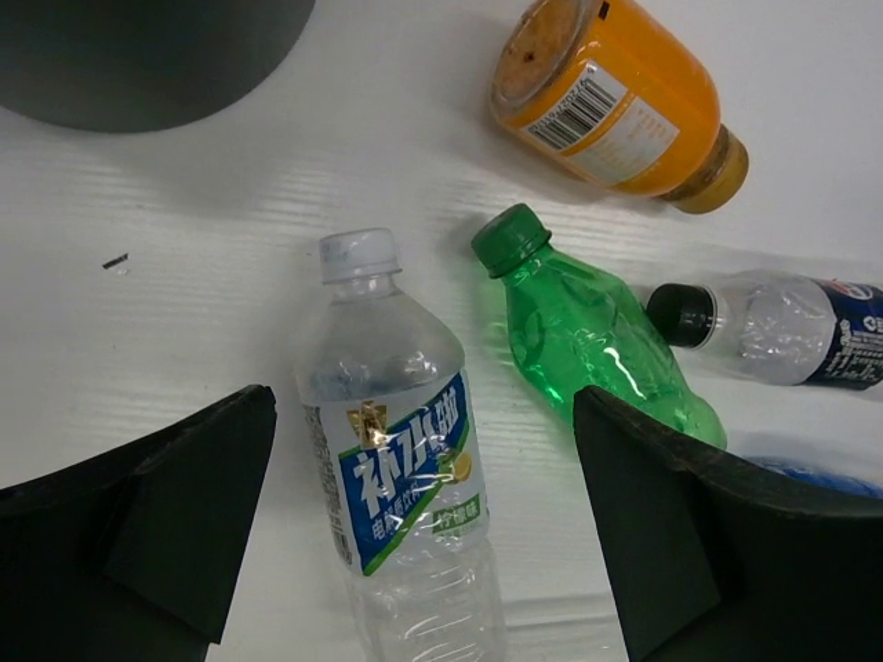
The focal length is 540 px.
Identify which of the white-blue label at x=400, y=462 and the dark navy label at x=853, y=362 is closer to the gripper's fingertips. The white-blue label.
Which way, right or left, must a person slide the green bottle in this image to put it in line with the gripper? Left.
